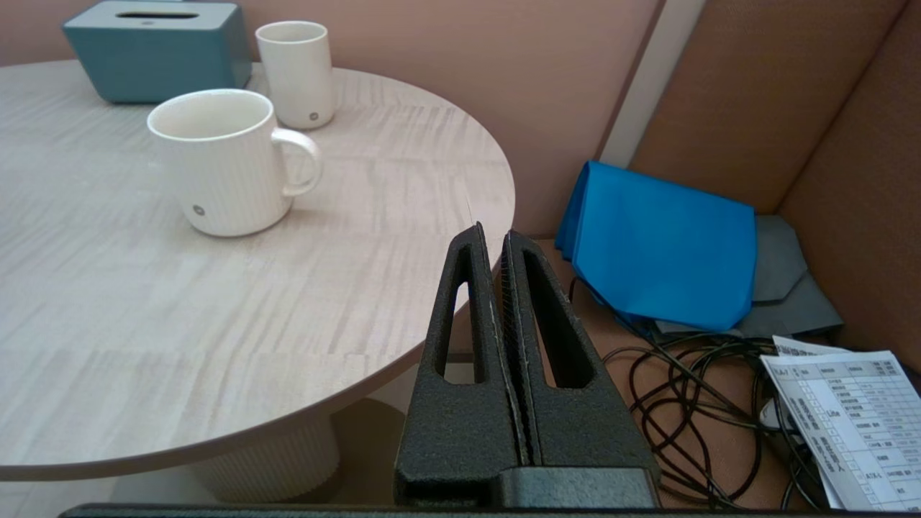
the cup at (232, 182) measured width (inches): 4
sensor-to-cup at (232, 182) distance (inches): 14
the cup at (232, 182)–the blue cloth at (657, 242) distance (inches): 24
